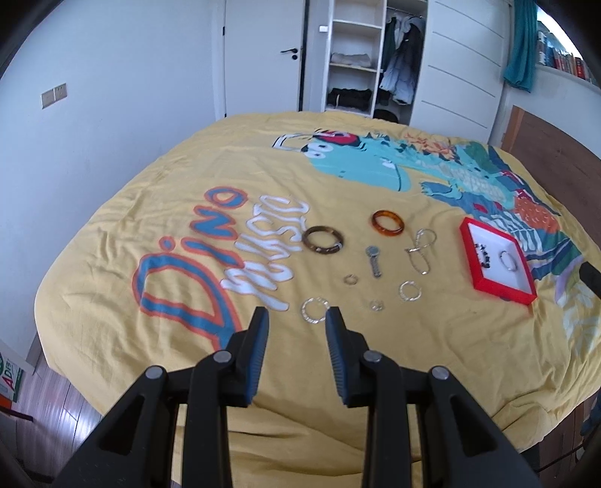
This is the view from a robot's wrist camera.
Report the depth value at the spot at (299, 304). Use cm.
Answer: 32.9 centimeters
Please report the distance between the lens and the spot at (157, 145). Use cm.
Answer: 139.7 centimeters
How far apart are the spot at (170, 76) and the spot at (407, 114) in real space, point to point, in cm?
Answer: 191.5 centimeters
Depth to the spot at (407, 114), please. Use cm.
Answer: 143.0 centimeters
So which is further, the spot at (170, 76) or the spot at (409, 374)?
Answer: The spot at (170, 76)
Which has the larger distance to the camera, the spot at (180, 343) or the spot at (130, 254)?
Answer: The spot at (130, 254)
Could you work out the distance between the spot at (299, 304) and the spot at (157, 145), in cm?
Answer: 177.0 centimeters
